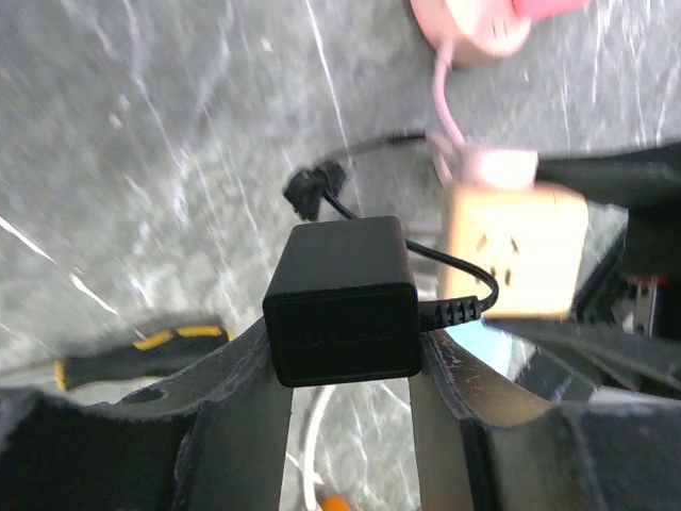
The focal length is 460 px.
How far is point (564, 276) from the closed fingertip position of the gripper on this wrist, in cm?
9.8

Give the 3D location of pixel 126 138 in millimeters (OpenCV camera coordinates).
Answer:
(-109, -59, 242)

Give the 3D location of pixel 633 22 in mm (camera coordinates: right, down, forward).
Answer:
(292, -231, 433)

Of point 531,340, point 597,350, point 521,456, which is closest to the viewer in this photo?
point 521,456

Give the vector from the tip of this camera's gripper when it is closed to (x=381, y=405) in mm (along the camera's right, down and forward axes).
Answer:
(26, 95, 196)

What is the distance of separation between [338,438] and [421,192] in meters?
0.189

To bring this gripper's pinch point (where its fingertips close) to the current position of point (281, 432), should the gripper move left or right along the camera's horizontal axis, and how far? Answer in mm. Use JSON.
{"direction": "left", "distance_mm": 20}

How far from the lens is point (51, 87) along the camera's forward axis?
22.4 centimetres

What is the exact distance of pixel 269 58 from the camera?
10.63 inches

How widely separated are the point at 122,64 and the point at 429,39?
0.193 metres

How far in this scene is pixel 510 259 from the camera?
188 mm

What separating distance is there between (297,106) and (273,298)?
0.673ft

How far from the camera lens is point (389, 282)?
0.329 ft

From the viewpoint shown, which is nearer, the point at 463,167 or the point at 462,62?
the point at 463,167

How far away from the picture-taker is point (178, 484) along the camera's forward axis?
0.061 metres

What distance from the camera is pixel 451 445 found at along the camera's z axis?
66mm

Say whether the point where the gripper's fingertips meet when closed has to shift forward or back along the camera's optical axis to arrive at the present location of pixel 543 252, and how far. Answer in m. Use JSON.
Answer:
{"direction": "forward", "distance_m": 0.036}

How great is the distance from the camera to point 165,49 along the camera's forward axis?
24.4cm

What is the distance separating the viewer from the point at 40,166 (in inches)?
8.93

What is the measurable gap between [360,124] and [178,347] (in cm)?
17.6

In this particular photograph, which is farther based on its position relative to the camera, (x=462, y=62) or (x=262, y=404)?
(x=462, y=62)

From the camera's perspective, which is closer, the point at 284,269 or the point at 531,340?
the point at 284,269

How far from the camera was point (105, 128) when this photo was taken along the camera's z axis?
237mm

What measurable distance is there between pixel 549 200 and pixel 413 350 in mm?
113

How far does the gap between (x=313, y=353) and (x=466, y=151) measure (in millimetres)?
133

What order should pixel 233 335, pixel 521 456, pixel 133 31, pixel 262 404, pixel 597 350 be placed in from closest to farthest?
pixel 521 456 < pixel 262 404 < pixel 597 350 < pixel 133 31 < pixel 233 335

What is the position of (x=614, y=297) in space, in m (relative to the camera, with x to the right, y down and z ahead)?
(0.289, 0.044, 0.462)
